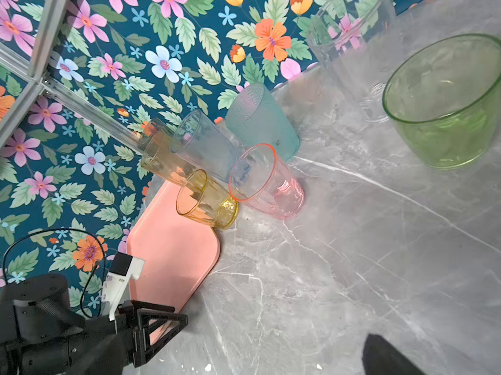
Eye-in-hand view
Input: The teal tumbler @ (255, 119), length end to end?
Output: About 13 cm.
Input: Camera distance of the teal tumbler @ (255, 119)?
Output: About 35 cm.
